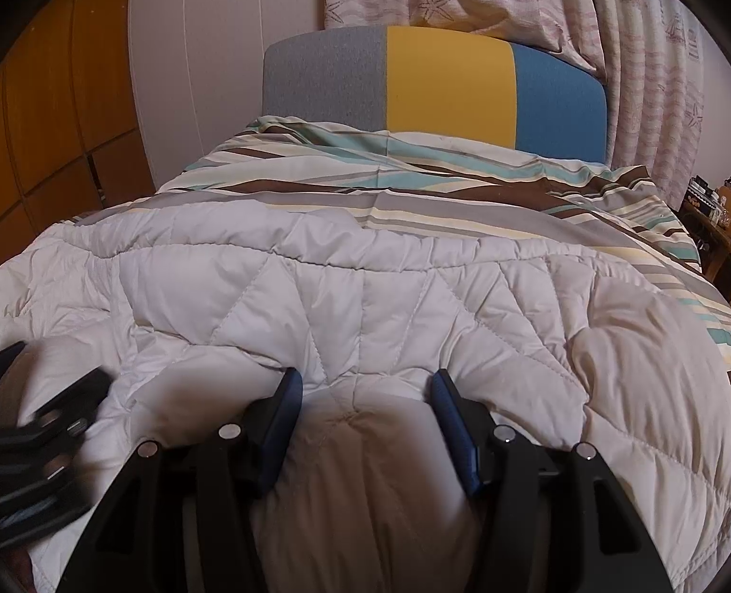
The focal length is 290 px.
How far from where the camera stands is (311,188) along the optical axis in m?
0.364

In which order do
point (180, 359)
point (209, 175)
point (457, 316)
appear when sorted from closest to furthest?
point (180, 359) < point (457, 316) < point (209, 175)

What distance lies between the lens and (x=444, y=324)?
0.389ft

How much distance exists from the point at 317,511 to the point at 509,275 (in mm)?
126

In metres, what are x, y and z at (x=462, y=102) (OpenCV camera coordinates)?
(0.277, -0.557, 0.671)

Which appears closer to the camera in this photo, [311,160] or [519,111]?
[311,160]

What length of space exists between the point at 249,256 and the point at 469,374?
9.7cm

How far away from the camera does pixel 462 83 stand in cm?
64.3

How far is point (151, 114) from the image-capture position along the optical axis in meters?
1.020

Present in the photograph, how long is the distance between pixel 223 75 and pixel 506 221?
135.7 centimetres

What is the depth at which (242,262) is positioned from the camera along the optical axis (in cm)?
10.7

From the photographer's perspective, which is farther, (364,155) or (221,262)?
(364,155)

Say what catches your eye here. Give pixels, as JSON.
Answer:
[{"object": "cluttered side table", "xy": [713, 202]}, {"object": "striped cover", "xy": [413, 187]}]

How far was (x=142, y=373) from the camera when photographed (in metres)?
0.085

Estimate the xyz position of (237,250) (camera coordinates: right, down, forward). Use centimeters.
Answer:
(-5.1, -1.9, 10.8)

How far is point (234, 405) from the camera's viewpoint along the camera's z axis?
0.088 metres

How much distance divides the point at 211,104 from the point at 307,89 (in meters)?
0.681

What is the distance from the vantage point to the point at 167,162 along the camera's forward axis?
3.997 ft
